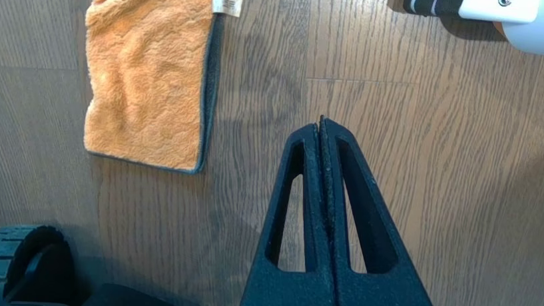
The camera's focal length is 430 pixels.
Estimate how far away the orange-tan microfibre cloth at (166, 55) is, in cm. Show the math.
True span ≈ 14.0 cm
Endpoints: (86, 44), (219, 63)
Span in pixels = sqrt((219 - 86)^2 + (63 - 44)^2) = 134 px
Depth = focal length * true span / span in pixels = 430 * 14.0 / 134 = 44.9 cm
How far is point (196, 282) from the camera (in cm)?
56.8
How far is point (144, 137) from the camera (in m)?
0.49
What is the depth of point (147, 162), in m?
0.50
